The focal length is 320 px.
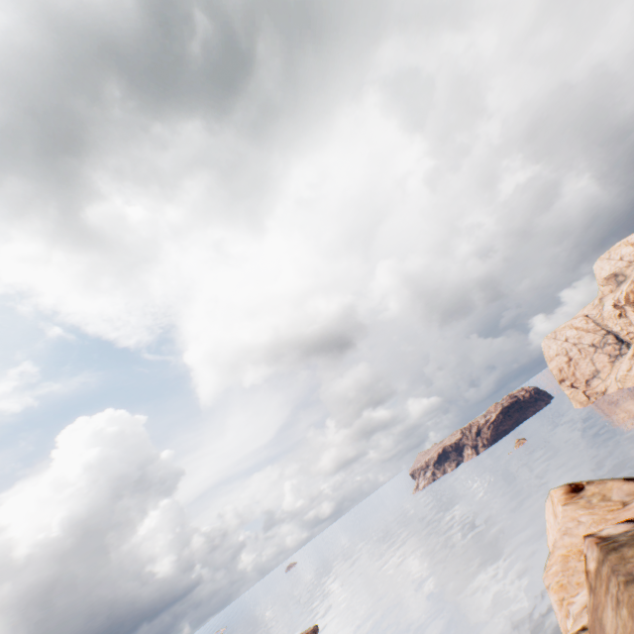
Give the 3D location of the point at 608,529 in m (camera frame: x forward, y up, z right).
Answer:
(6.75, -4.52, 6.21)

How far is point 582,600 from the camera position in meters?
11.8

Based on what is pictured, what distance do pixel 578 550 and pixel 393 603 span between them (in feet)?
286

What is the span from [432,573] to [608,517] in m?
85.4

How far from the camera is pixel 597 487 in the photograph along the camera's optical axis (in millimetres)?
18516

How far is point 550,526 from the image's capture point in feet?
73.3

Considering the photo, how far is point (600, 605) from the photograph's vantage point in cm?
531

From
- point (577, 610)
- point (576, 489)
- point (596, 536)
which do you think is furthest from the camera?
point (576, 489)

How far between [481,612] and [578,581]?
56915 millimetres

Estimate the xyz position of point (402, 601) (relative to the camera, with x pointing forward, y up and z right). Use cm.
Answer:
(7562, -6794, 2044)

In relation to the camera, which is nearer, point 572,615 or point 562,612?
point 572,615

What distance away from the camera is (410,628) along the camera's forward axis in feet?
206

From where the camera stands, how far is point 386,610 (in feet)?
252

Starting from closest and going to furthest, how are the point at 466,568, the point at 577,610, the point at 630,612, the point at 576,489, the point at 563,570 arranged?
the point at 630,612 < the point at 577,610 < the point at 563,570 < the point at 576,489 < the point at 466,568

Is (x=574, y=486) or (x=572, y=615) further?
(x=574, y=486)

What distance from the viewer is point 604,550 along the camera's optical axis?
5660mm

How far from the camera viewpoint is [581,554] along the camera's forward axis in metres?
14.2

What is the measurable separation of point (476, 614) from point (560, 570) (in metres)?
56.2

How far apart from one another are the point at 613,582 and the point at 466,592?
7780cm

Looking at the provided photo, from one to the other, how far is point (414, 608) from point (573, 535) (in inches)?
2965

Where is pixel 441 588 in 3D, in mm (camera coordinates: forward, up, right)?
(68625, -58867, 26914)

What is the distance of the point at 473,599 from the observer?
5738 cm

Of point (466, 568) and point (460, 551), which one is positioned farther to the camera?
point (460, 551)
